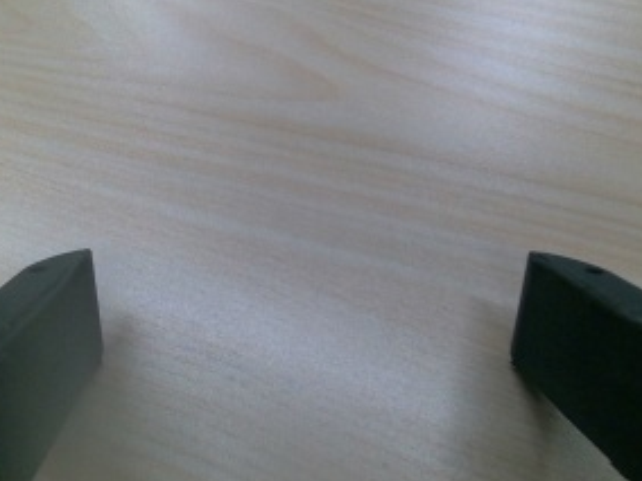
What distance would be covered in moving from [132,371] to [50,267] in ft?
0.103

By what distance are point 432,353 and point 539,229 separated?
42mm

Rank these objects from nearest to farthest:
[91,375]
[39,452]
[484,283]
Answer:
[39,452]
[91,375]
[484,283]

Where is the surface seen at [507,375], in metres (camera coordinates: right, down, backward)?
(0.037, 0.028, -0.104)

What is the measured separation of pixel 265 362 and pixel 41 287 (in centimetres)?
4.7

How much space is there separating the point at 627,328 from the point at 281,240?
67 millimetres

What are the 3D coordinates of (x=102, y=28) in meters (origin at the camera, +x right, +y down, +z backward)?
(-0.065, -0.064, -0.141)

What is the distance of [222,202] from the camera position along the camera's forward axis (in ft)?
0.381

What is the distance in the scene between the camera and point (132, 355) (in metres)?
0.097

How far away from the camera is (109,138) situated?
0.122 metres

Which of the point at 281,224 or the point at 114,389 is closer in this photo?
the point at 114,389

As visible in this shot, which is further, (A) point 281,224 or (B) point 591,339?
(A) point 281,224

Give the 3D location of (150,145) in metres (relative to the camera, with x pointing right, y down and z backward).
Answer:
(-0.044, -0.024, -0.122)

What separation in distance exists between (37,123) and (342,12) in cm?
9.5

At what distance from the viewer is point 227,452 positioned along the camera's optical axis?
9.1 cm

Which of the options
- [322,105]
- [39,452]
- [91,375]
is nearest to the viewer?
[39,452]

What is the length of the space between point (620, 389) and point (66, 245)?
10.7 cm

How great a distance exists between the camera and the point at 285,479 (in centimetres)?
9.0

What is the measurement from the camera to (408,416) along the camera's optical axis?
98mm

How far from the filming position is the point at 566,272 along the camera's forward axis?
0.270 feet

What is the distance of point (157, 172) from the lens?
0.388ft

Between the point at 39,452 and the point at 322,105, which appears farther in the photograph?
the point at 322,105

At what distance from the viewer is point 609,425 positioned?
0.244 feet
